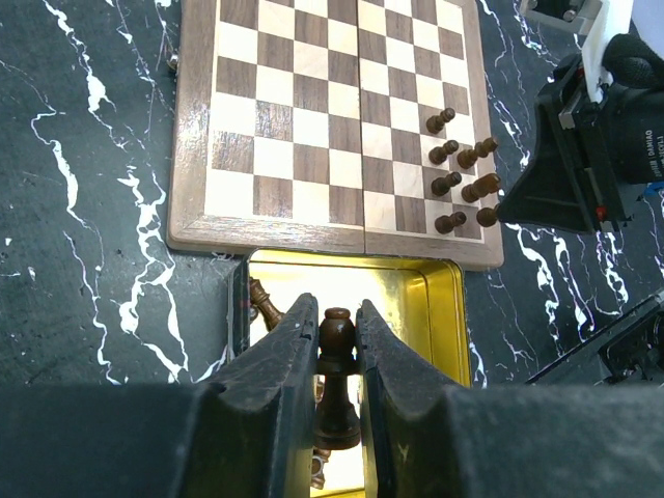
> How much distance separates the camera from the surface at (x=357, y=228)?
~35.0 cm
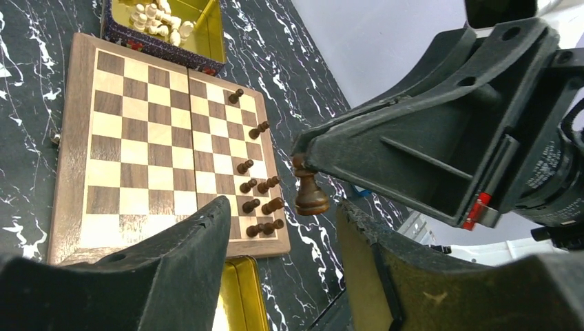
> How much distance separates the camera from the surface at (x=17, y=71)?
~32.7 cm
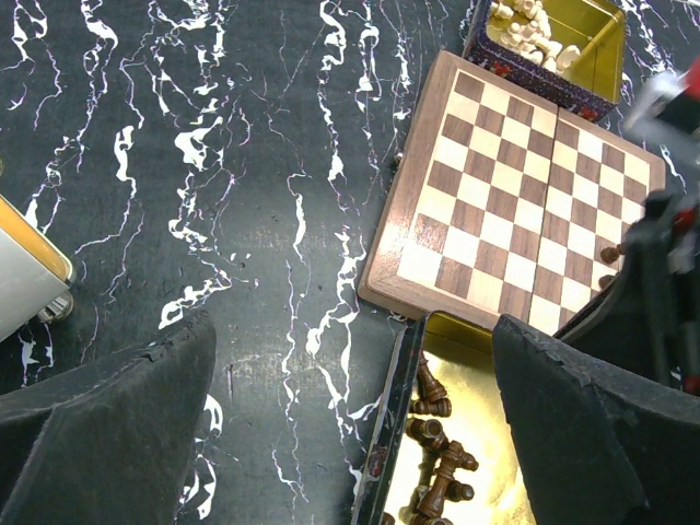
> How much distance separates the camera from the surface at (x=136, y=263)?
~35.4 cm
